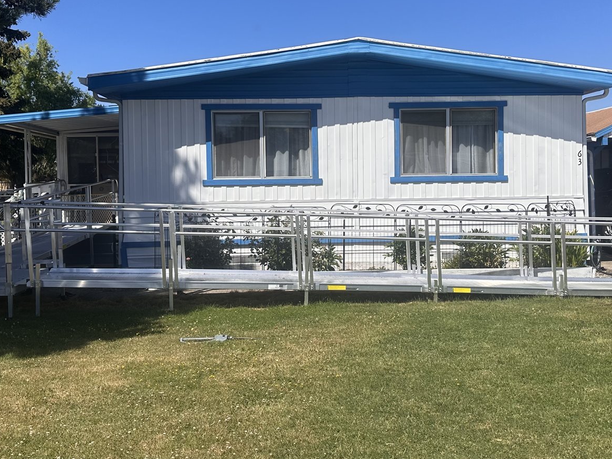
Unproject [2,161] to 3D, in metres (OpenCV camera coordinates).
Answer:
(-9.51, -2.15, 22.18)

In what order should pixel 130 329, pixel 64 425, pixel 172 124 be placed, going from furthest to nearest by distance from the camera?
pixel 172 124
pixel 130 329
pixel 64 425

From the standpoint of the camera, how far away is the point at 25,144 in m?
15.0

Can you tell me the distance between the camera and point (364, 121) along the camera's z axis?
35.5ft

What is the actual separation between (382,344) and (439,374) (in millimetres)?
972

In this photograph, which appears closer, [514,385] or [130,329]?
[514,385]

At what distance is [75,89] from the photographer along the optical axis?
35.5 m

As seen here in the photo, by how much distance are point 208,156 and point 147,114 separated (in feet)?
3.75

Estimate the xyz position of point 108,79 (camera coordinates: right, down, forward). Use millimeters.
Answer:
(-2857, -2178, 10164)

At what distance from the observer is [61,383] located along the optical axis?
18.2 ft

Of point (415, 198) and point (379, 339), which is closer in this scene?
point (379, 339)

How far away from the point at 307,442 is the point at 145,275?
4.91 meters

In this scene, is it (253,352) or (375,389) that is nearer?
(375,389)

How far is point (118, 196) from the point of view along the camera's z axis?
11.1 meters

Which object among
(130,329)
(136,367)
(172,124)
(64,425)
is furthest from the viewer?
(172,124)

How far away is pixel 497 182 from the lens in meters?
10.9

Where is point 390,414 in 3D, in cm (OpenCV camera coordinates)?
(57, 123, 473)

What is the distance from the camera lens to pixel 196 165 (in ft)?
35.4

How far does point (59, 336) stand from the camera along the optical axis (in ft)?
23.7

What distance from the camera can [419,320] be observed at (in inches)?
290

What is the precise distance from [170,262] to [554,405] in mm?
5051

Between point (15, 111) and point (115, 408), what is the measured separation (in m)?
20.7

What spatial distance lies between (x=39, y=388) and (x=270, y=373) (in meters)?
1.75
